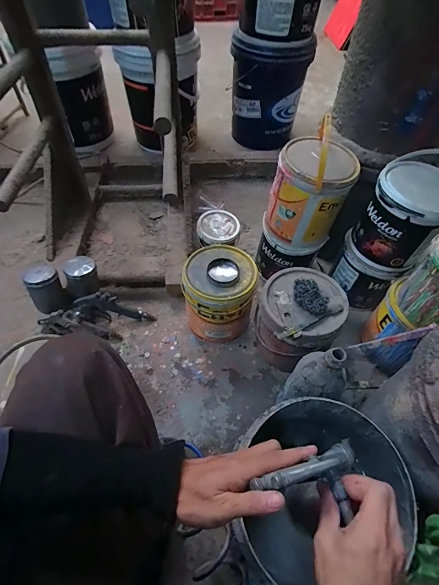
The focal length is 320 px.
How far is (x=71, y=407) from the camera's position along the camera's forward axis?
1.295 feet

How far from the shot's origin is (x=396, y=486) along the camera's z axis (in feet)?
1.599

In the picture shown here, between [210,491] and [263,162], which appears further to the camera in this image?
[263,162]

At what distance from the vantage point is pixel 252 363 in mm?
851

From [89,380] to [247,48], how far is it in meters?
1.303

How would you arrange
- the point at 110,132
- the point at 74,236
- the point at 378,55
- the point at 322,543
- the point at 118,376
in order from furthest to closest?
the point at 110,132 → the point at 74,236 → the point at 378,55 → the point at 118,376 → the point at 322,543

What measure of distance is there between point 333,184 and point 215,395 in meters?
0.561

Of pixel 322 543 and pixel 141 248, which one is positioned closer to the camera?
pixel 322 543

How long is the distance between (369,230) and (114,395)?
676mm

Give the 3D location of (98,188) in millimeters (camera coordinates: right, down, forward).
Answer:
(-468, -404, 1258)

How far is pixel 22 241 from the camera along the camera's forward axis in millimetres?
1111

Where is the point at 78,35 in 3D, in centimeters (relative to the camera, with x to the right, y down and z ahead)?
(-32.9, -60.2, 75.9)

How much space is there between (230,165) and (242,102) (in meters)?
0.276

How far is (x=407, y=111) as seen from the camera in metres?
0.696

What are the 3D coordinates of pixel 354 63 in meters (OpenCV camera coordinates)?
(0.298, -0.505, 0.715)

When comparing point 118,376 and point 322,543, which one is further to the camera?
point 118,376

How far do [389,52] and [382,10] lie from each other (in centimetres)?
7.0

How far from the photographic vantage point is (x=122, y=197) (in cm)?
129.4

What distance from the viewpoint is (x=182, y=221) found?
3.575 feet

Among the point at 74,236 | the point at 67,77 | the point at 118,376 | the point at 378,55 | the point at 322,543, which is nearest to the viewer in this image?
the point at 322,543

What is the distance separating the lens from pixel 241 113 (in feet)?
4.532

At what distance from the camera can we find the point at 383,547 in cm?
27.2

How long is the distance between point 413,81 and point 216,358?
752 millimetres
